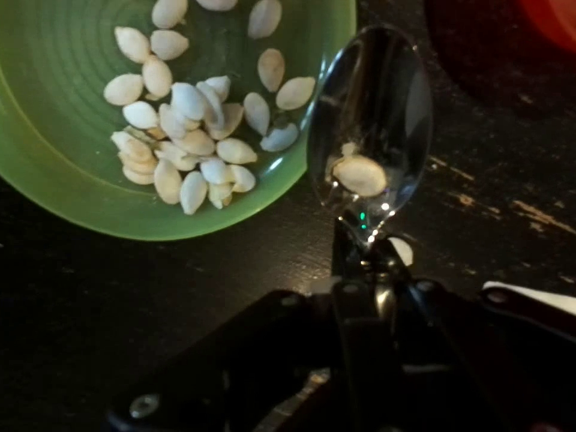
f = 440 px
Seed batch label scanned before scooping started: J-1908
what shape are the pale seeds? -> They're flat ovals, a bit pointed at one end.
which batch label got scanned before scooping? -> J-1908
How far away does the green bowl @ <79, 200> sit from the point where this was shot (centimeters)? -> Roughly 21.4 cm.
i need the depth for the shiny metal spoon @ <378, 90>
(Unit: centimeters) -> Roughly 13.8 cm.
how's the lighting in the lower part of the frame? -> It's very dark down there, so the gripper parts are hard to make out.
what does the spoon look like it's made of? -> It looks like shiny, reflective metal, though it could be a glossy plastic.
